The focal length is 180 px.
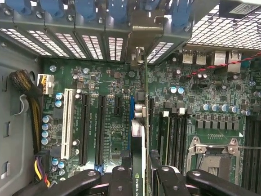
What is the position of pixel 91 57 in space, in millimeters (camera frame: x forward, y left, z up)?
(211, 46, 48)

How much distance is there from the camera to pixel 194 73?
21.3 cm

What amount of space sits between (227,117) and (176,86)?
0.08 metres

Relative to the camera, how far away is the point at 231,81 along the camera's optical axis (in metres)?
0.24

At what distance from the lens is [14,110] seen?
6.77 inches

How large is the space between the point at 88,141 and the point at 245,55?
0.749ft

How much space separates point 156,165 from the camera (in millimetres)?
124

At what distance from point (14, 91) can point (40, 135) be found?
0.07 metres

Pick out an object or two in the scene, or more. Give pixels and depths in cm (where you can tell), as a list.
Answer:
- gpu [139,139]
- bare processor socket [213,155]: 23.9 cm

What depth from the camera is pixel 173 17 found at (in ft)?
0.38

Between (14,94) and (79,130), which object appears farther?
(79,130)

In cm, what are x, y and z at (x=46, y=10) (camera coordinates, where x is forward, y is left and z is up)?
(11.1, 5.3, 5.5)

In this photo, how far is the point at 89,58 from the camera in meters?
0.22

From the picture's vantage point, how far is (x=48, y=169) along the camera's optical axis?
21.5cm

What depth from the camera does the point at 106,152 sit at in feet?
0.75

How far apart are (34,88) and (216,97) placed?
0.727 ft

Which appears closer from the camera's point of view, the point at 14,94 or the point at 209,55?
the point at 14,94

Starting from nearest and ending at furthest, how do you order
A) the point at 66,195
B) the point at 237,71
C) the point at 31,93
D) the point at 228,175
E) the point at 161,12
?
the point at 66,195 < the point at 161,12 < the point at 31,93 < the point at 237,71 < the point at 228,175
